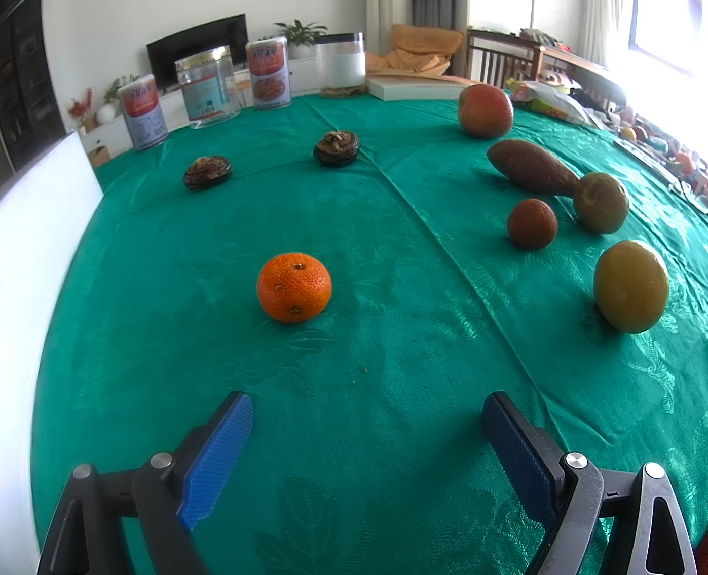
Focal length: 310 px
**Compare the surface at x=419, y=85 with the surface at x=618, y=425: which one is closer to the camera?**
the surface at x=618, y=425

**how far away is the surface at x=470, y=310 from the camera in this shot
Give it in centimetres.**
14.3 cm

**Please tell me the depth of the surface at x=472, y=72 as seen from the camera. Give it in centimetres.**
185.3 cm

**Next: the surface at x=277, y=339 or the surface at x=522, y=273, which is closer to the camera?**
the surface at x=277, y=339

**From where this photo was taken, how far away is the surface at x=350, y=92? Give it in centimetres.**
44.7 cm

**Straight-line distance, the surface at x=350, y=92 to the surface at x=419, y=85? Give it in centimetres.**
11.3 cm

